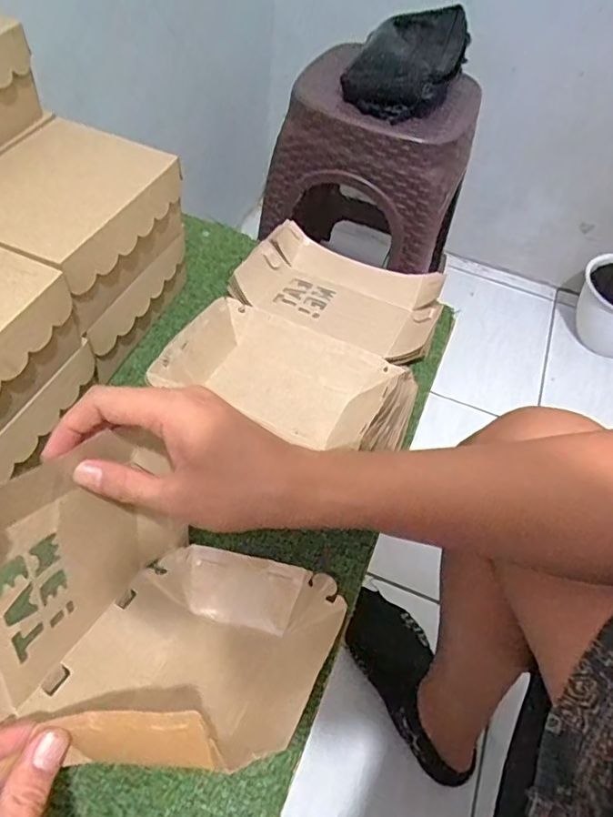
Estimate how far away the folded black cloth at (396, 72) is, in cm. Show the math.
Edges: (343, 72), (462, 72)
True size ≈ 18.0 cm
Size in the image = 462 − 343 = 119 px
Focal length ≈ 580 px
Distance from the camera = focal length × true size / size in the image = 580 × 18.0 / 119 = 87.7 cm
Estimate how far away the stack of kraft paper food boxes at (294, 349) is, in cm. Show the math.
Edges: (165, 347), (402, 444)
True size ≈ 24.2 cm
Size in the image = √((402 − 165)² + (444 − 347)²) = 256 px
Distance from the camera = focal length × true size / size in the image = 580 × 24.2 / 256 = 54.8 cm
